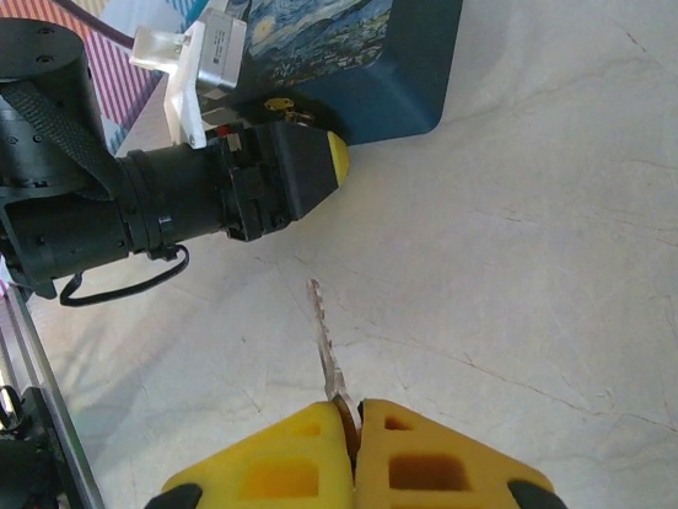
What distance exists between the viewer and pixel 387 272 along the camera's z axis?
0.30 m

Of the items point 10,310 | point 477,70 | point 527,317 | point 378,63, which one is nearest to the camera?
point 527,317

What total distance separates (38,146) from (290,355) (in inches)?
7.40

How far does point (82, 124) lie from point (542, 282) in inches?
8.89

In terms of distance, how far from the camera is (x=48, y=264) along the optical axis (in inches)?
9.43

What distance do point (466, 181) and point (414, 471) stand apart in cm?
23.5

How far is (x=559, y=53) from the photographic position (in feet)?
0.91

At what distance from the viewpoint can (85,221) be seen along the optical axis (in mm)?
242

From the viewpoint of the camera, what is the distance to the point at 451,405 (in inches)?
9.63

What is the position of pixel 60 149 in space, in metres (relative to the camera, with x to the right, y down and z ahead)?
(-0.119, -0.045, 0.207)

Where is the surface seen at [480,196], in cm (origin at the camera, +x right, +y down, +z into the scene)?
(8.2, -3.3, 27.6)

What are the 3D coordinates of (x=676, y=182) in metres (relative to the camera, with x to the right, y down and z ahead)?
(0.155, -0.033, 0.217)

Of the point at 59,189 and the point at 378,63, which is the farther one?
the point at 378,63

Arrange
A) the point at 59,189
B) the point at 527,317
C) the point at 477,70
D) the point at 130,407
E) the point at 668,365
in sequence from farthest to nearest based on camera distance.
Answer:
the point at 130,407 → the point at 477,70 → the point at 527,317 → the point at 59,189 → the point at 668,365

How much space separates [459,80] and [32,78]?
24.1 cm

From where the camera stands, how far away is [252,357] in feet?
1.11

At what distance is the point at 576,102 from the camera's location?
0.26m

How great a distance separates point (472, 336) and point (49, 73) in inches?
8.87

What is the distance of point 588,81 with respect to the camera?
260mm

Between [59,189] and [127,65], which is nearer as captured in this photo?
[59,189]

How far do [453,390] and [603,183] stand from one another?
128 millimetres

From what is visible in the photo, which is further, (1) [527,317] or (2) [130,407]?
(2) [130,407]

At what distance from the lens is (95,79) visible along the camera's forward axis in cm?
63.2
